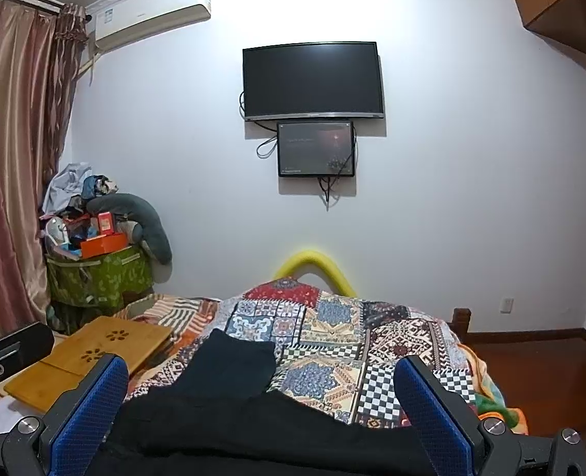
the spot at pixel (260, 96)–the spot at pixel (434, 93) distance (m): 0.9
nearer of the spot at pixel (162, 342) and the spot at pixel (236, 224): spot at pixel (162, 342)
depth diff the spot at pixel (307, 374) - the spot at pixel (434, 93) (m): -0.9
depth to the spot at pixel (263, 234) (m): 1.8
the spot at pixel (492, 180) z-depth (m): 1.5
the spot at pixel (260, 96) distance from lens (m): 1.6
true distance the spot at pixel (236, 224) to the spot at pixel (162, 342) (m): 1.0
